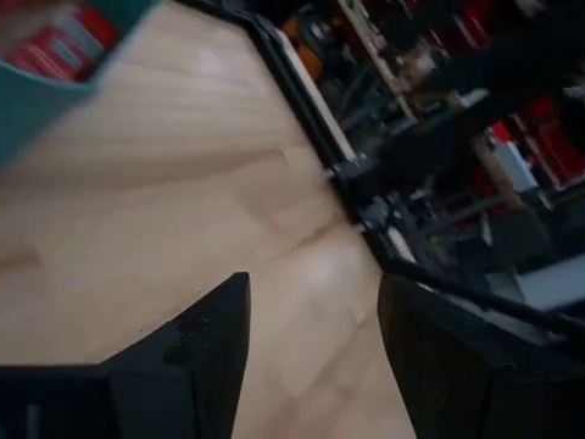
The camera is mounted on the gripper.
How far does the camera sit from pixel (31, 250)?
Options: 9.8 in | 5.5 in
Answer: 9.8 in
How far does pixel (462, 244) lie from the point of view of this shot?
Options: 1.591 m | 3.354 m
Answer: 3.354 m
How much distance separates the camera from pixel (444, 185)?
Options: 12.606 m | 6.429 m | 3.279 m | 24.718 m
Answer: 3.279 m
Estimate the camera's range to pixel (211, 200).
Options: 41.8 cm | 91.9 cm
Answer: 41.8 cm
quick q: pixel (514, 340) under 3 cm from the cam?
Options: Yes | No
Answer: No
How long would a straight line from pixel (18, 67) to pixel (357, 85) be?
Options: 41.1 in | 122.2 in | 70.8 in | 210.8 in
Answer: 122.2 in
